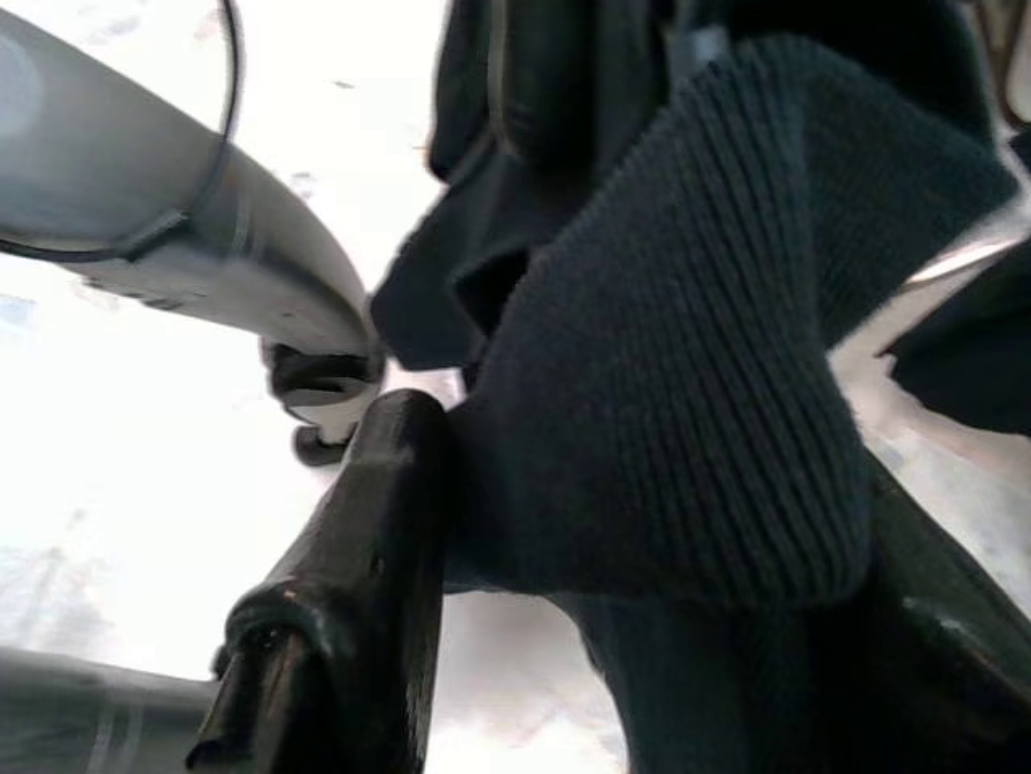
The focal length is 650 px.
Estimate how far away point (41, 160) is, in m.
0.22
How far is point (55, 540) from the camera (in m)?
0.74
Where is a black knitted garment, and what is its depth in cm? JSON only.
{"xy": [661, 442], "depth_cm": 5.8}
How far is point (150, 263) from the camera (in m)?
0.27
